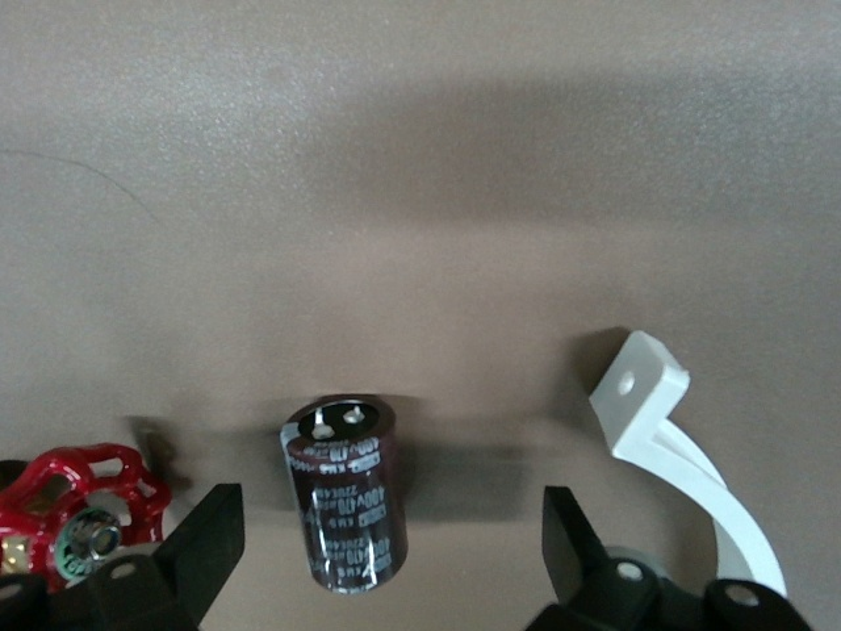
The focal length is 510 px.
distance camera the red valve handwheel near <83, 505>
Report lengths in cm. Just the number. 13.1
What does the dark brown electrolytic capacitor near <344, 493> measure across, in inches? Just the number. 1.1
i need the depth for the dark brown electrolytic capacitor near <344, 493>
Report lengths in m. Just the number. 0.126
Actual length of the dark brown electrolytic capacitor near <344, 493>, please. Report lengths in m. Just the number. 0.054
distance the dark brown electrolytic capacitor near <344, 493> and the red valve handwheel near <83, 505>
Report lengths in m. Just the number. 0.069
